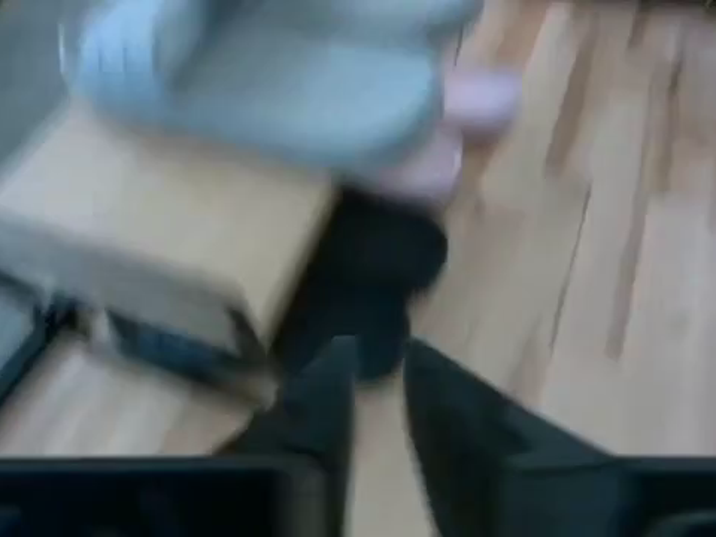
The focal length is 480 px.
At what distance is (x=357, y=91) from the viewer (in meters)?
0.289

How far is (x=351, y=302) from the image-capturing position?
34.4 centimetres

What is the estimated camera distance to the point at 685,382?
12.64 inches

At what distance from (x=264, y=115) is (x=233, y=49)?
6.4 cm

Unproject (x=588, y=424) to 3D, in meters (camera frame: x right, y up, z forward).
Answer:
(0.147, -0.100, 0.313)

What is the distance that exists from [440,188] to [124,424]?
0.302 m

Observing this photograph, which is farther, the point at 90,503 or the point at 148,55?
the point at 148,55

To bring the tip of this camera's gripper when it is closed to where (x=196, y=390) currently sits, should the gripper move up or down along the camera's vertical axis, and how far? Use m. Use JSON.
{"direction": "down", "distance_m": 0.069}

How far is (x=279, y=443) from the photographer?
6.0cm

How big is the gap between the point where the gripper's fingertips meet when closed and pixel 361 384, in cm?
23.7

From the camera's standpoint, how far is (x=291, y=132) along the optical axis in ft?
0.907

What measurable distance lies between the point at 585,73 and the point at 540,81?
0.044 metres

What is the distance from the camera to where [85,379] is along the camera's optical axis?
358mm

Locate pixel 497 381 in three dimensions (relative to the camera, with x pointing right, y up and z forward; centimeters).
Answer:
(9.4, -7.7, 33.2)

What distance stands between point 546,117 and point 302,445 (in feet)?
1.522

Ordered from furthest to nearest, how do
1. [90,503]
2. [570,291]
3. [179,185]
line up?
[570,291], [179,185], [90,503]

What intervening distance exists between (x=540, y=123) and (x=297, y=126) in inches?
10.70

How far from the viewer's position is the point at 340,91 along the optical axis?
0.952 ft

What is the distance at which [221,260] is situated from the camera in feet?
0.760

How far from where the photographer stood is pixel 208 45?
30.7cm

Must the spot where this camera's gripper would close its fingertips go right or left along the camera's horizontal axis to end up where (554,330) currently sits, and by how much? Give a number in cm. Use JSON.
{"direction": "right", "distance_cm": 13.4}

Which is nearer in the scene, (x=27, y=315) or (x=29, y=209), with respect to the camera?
(x=29, y=209)

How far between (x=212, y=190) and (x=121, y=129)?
0.281 feet

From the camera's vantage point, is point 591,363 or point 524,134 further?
point 524,134

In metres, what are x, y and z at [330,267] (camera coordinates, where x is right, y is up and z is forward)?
(-0.021, 0.001, 0.358)

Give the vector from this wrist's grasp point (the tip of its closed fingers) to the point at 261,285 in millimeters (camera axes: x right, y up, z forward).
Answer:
(-50, 12, 114)

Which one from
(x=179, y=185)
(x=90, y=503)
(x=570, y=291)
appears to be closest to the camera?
(x=90, y=503)
